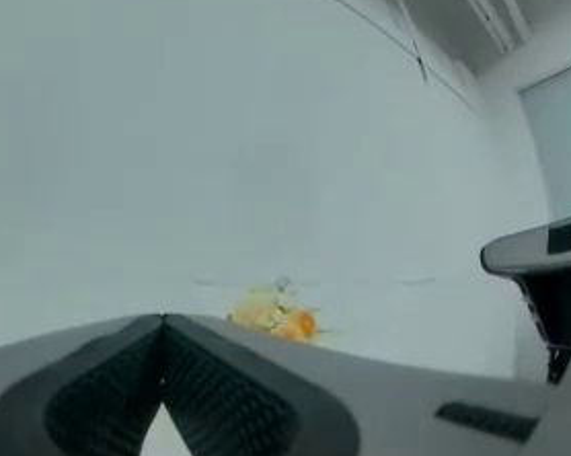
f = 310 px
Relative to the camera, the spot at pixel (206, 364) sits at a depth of 9cm.
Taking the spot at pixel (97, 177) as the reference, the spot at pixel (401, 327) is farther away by 60cm.
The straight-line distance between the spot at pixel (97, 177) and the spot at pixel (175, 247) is 18cm.
